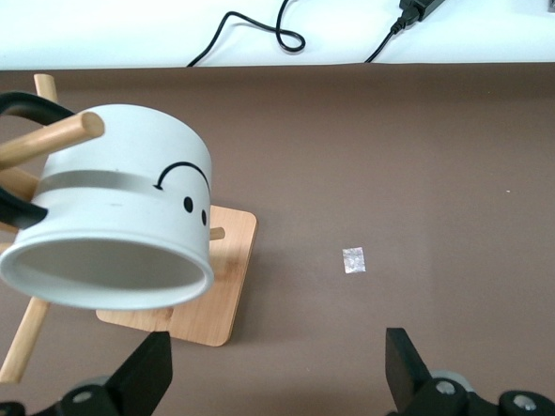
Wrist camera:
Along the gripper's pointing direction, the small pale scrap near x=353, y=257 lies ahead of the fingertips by 0.27 metres.
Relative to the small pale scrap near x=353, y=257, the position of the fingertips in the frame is lower.
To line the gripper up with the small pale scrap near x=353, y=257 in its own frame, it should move 0.07 metres right and 0.03 metres down.
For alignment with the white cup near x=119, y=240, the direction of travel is left.
